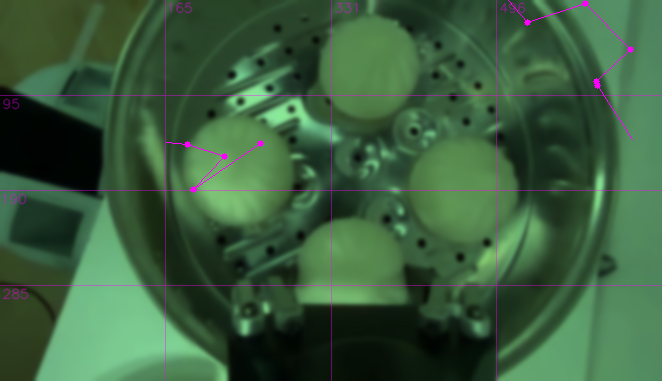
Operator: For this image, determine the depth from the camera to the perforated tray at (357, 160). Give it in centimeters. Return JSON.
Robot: {"answer_cm": 26.6}
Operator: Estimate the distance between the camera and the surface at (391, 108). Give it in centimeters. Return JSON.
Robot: {"answer_cm": 25.4}
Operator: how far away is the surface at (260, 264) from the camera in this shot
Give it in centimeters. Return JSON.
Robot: {"answer_cm": 25.0}
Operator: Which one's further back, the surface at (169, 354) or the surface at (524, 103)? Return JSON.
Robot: {"answer": "surface at (169, 354)"}
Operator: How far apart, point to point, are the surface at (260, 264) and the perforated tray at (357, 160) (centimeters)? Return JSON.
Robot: {"answer_cm": 10.8}
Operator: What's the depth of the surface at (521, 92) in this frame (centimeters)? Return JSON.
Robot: {"answer_cm": 26.0}
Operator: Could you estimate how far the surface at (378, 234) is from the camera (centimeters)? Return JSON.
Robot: {"answer_cm": 23.7}
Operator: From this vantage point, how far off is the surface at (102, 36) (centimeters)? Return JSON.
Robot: {"answer_cm": 120.0}
